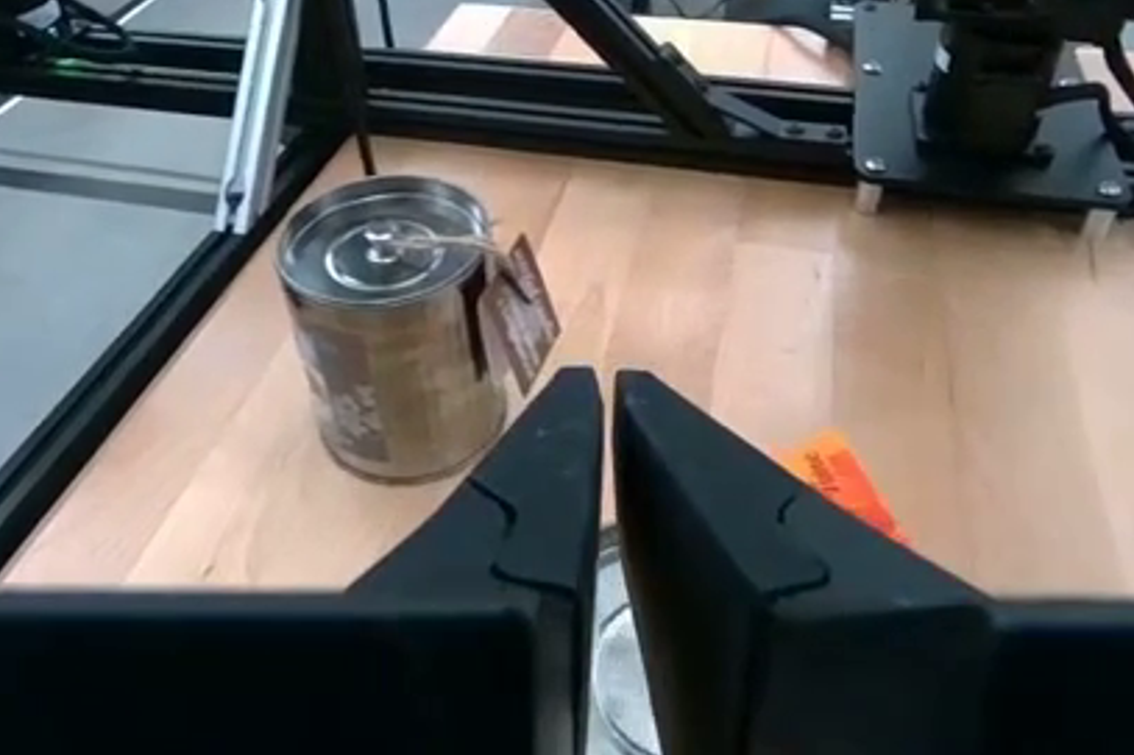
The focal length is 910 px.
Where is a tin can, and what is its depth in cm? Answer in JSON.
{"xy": [385, 260], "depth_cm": 30.7}
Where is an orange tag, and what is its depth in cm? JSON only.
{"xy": [826, 449], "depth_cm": 21.3}
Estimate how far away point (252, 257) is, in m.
0.461
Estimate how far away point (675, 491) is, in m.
0.077
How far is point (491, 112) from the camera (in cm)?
52.3
